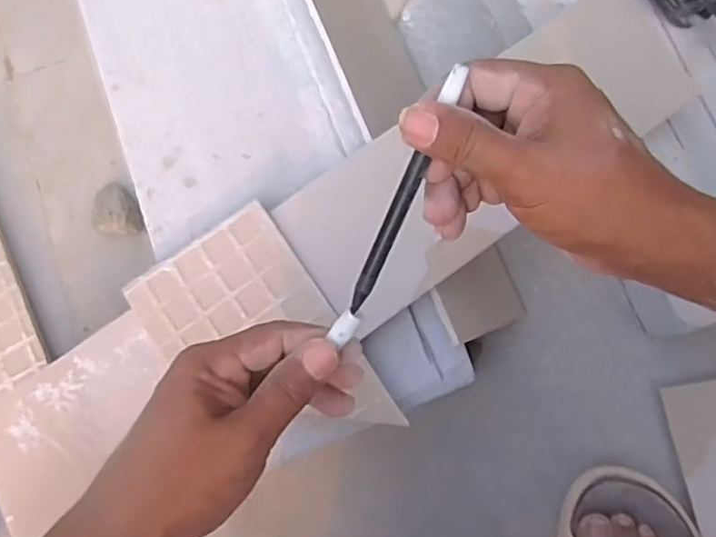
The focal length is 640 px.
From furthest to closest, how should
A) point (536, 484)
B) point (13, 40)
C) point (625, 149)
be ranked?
point (13, 40) → point (536, 484) → point (625, 149)

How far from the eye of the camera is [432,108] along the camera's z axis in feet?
0.891

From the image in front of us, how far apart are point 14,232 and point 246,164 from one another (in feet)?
0.773

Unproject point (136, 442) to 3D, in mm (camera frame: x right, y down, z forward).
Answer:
(-100, 78, 311)

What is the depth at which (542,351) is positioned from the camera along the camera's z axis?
0.554m

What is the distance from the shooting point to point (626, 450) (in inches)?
21.06

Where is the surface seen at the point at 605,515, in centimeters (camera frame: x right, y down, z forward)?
(19.0, 18.5, 49.4)

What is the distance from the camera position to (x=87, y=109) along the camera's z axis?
0.625 metres

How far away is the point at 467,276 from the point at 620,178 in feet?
1.047

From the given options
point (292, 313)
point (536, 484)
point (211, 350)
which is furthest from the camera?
point (536, 484)

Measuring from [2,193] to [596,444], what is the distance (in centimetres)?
57.1

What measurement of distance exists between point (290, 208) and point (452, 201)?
219 mm

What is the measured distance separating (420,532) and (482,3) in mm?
487

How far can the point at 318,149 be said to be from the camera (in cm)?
52.6

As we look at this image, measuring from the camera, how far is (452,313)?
0.561 metres

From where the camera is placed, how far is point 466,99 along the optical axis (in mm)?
283

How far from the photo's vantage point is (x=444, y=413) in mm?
558

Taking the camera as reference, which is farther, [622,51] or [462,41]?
[462,41]

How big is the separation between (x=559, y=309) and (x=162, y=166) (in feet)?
1.163

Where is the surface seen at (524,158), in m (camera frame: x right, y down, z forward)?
(0.070, -0.046, 0.256)

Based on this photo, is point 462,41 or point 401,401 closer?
point 401,401

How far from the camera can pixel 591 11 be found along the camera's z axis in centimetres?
51.0

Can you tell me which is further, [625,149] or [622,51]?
[622,51]
